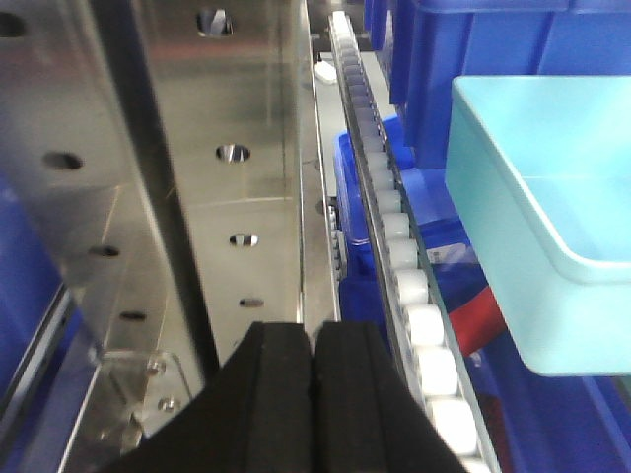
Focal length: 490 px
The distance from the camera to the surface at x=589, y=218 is 44.1 centimetres.
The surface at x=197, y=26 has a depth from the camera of 16.7 centimetres.
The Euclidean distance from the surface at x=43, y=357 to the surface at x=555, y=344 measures 31.4 centimetres.
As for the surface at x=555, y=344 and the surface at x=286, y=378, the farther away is the surface at x=555, y=344.
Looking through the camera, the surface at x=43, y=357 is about 31.3 centimetres away.
